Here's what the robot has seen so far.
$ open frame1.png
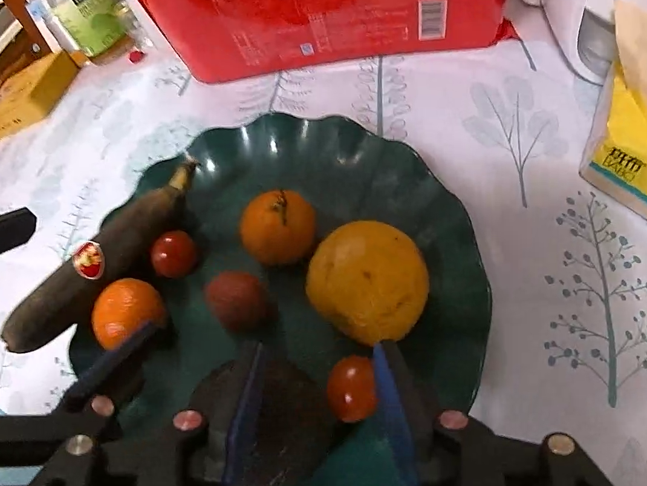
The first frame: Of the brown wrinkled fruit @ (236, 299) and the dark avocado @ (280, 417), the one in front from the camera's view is the dark avocado.
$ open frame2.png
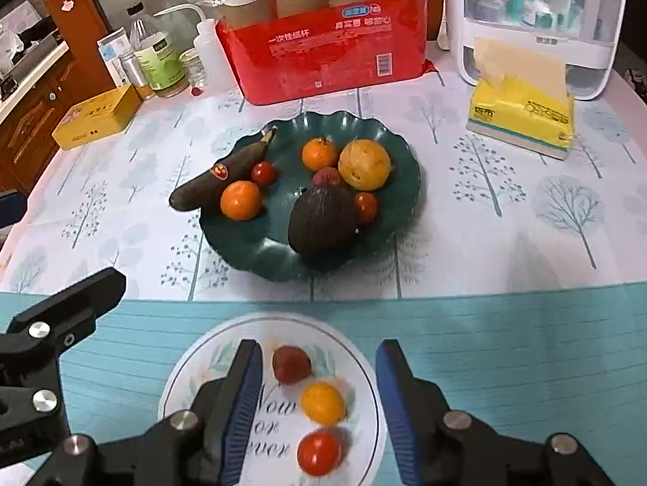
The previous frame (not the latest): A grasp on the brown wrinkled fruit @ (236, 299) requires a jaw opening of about 2.7 cm.
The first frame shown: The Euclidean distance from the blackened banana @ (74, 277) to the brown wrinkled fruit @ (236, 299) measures 10.6 cm.
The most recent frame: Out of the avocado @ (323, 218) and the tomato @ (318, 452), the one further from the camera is the avocado.
